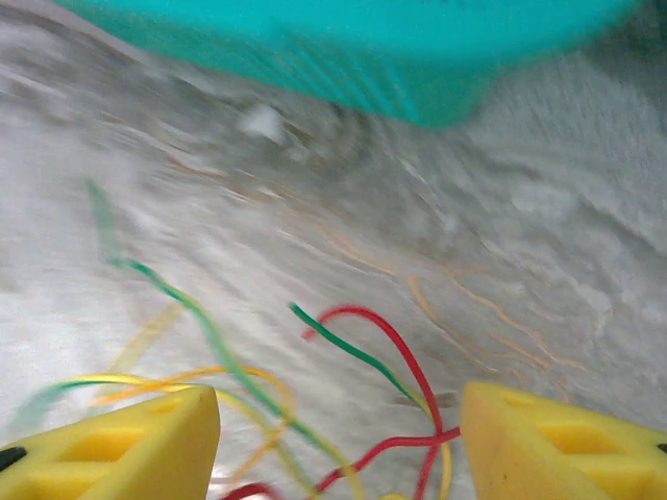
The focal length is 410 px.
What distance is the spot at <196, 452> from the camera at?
8.2 cm
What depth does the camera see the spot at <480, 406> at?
8.2 cm
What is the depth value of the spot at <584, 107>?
16.7 cm
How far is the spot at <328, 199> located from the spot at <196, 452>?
12.5 cm
